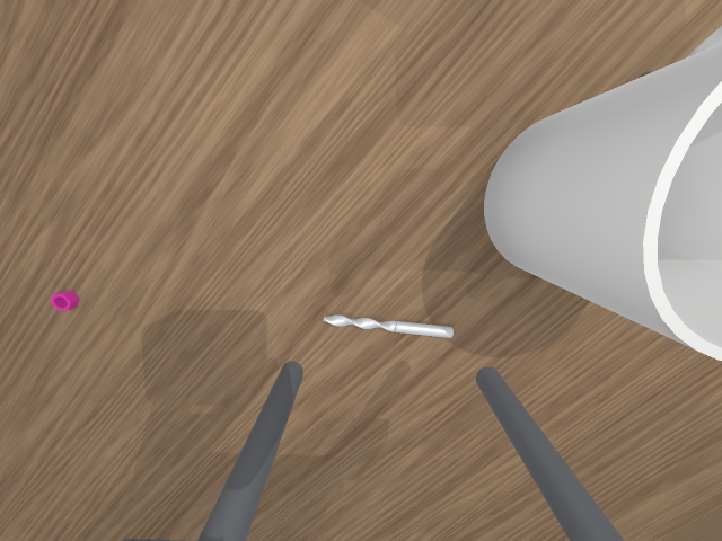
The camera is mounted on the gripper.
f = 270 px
How much farther into the scene does the nut located at (61, 300) lie than the mug located at (613, 195)? Tell me briefly.
84 mm more distance.
Give the 3D distance separating the mug located at (613, 195) and the nut located at (61, 300). Tell me briefly.
Roughly 244 mm.
Quick one: depth of point (563, 147)? Tell me briefly.
Looks like 88 mm.
So which is further, point (472, 371) or point (441, 519)? Tell me briefly.
Looks like point (441, 519).
How far away does point (12, 196) sit from the point where this was shot? Tell me briefly.
About 137 mm from the camera.
From the camera's point of view, is point (164, 473) more than 110 mm away? (yes/no)
yes
